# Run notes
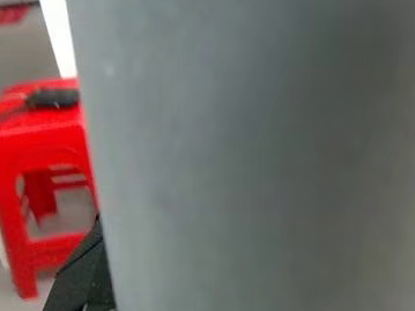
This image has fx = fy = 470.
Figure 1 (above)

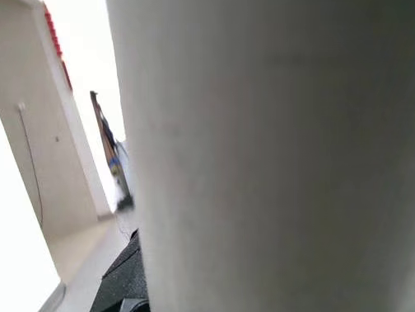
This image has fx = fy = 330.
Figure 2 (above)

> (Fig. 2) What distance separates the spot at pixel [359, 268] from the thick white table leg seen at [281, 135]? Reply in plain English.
The spot at pixel [359, 268] and the thick white table leg seen at [281, 135] sit about 3 centimetres from each other.
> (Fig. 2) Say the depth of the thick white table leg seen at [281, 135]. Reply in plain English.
Along the camera's viewing axis, the thick white table leg seen at [281, 135] is 5 centimetres out.
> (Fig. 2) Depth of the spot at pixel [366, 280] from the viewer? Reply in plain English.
The photo places the spot at pixel [366, 280] at a depth of 5 centimetres.
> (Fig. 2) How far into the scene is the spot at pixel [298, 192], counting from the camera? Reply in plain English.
The camera is separated from the spot at pixel [298, 192] by 5 centimetres.
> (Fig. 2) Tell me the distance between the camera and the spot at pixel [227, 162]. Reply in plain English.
The camera's distance to the spot at pixel [227, 162] comes out to 5 centimetres.
